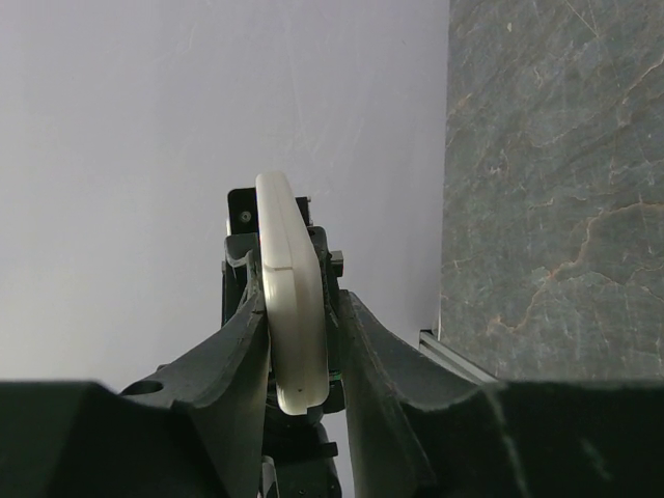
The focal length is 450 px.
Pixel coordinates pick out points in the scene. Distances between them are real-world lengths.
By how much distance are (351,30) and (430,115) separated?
0.550 ft

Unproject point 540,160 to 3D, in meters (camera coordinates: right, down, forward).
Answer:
(0.194, -0.083, 0.427)

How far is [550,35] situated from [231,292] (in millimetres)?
372

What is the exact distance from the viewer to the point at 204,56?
612 millimetres

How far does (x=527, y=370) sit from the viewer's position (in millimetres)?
441

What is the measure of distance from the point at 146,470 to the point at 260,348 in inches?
2.58

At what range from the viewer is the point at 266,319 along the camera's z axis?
12.3cm

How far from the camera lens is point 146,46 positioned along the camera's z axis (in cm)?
59.6

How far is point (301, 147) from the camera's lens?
64.6cm

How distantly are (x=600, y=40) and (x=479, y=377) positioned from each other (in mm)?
356

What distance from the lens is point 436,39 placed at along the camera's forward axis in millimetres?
664

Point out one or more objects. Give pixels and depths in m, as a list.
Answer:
- remote (288,292): 0.125 m

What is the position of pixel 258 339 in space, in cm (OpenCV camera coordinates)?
(-1.8, 2.2, 10.8)

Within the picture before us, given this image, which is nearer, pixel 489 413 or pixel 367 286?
pixel 489 413

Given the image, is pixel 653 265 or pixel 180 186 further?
pixel 180 186

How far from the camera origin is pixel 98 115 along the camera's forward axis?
59.0 centimetres

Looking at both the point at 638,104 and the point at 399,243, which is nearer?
the point at 638,104

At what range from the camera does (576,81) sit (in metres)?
0.38
